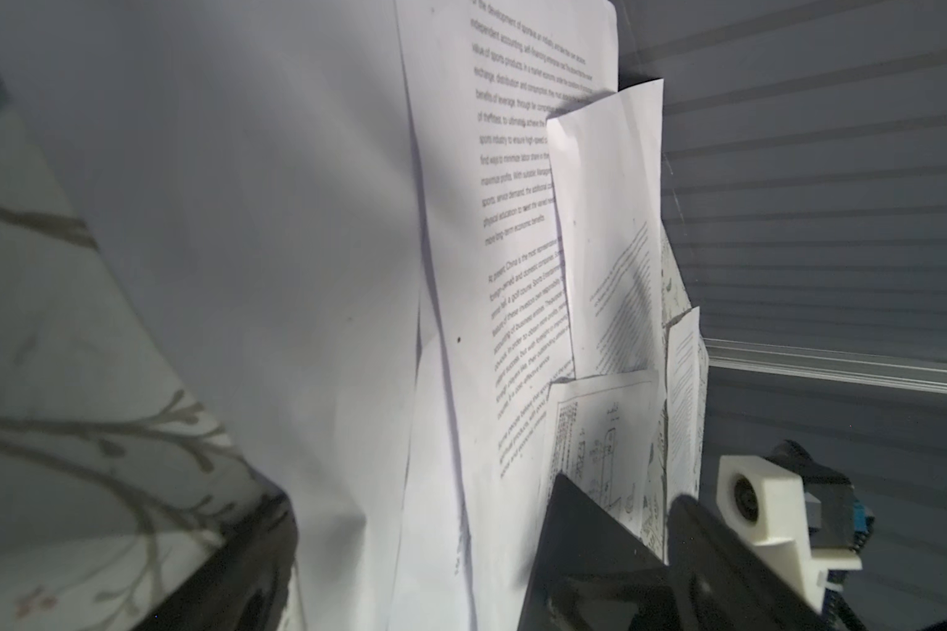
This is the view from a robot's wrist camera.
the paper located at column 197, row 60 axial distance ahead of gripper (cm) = 2.8
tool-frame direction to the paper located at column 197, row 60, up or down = up
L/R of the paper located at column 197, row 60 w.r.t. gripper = left
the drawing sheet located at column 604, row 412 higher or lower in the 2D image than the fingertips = higher
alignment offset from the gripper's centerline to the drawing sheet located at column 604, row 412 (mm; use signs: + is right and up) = +87, -111
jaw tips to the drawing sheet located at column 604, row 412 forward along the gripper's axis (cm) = 15.2
